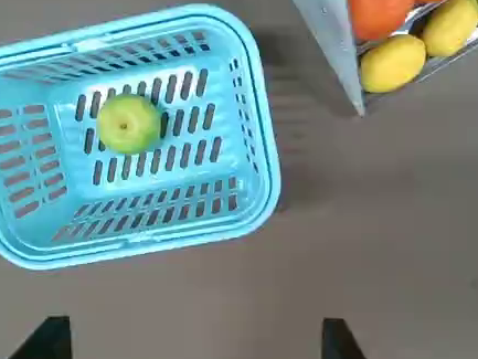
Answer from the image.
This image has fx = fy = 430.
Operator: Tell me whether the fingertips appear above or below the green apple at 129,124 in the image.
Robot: below
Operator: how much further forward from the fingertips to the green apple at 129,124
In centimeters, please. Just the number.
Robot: 39.8
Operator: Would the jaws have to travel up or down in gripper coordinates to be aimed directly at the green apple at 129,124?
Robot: up
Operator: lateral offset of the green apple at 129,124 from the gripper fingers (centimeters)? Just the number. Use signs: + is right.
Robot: -11.5
